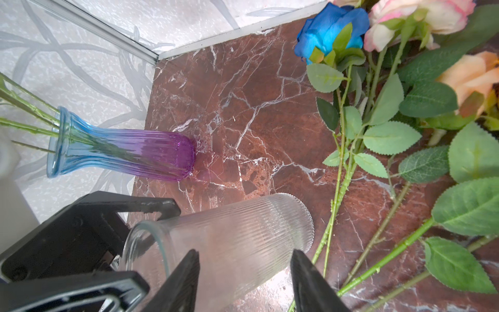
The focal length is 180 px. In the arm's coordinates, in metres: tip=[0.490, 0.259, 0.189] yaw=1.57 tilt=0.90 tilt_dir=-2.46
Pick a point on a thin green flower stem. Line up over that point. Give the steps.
Thin green flower stem: at (409, 241)
Where the gripper would land: (325, 218)
Error right in the picture: about 0.079 m
Error up in the picture: about -0.012 m
Picture right, in the arm's axes = (cos(yaw), sin(yaw)) = (cos(1.57), sin(1.57)) = (0.001, 1.000)
Picture up, in the arm's axes = (-sin(yaw), cos(yaw)) = (-1.000, 0.001)
Move = error right * picture right + error up * picture up = 0.079 * (0.001, 1.000) + (-0.012) * (-1.000, 0.001) = (0.012, 0.079) m
Goal = tip + move = (0.490, 0.259) + (0.012, 0.079) = (0.502, 0.338) m
Distance to move = sqrt(0.012^2 + 0.079^2) = 0.080 m
Already lined up (within 0.02 m)? 0.080 >= 0.02, so no
